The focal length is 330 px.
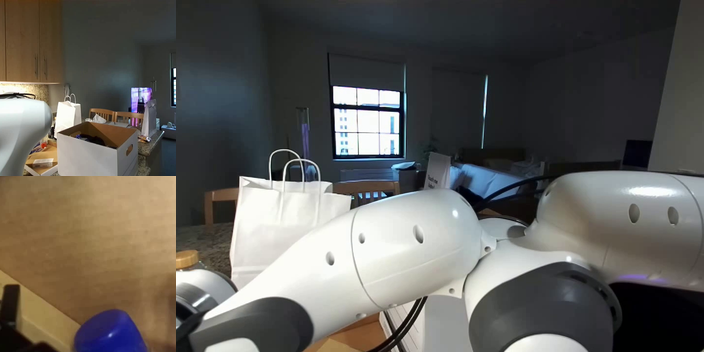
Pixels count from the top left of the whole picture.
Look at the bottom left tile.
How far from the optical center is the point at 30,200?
17.9 centimetres

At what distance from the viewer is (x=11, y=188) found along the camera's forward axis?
0.178m

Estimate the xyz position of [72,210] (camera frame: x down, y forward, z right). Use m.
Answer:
(-0.029, 0.178, -0.009)

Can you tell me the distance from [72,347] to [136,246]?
0.208 ft

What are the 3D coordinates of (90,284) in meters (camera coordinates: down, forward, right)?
(0.012, 0.191, 0.001)

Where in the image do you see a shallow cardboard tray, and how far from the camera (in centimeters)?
(123, 218), 17.6 centimeters

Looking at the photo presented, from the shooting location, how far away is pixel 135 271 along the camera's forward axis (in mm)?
185

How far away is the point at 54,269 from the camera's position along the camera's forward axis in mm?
190

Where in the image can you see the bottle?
[111, 342]

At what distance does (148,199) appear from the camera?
17.2cm

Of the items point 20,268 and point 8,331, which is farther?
point 20,268

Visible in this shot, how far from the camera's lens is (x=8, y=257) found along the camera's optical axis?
0.191 meters

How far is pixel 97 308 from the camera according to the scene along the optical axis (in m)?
0.195

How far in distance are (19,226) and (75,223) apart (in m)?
0.032

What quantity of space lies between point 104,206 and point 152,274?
45 mm

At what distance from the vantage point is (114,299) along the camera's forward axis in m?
0.192

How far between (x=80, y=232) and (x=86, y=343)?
0.059 metres

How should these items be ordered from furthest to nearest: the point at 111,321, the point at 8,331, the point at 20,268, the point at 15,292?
the point at 20,268
the point at 111,321
the point at 15,292
the point at 8,331

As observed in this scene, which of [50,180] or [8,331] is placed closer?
[8,331]
